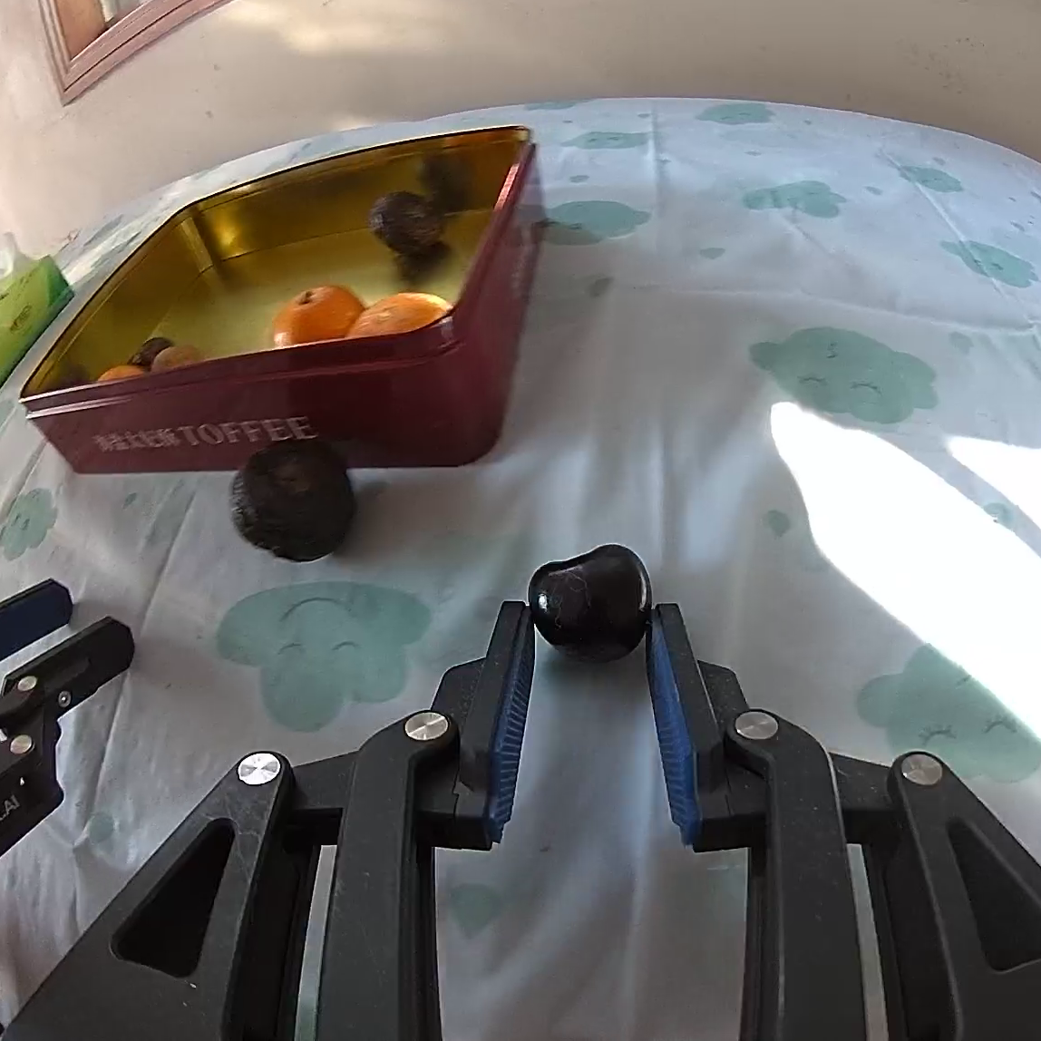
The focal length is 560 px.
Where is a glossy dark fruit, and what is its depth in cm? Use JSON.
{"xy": [588, 600], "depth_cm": 11.6}
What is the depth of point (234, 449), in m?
0.169
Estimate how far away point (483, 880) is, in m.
0.098
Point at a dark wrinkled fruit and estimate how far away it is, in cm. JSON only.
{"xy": [407, 224], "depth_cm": 23.9}
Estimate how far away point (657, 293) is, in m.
0.215
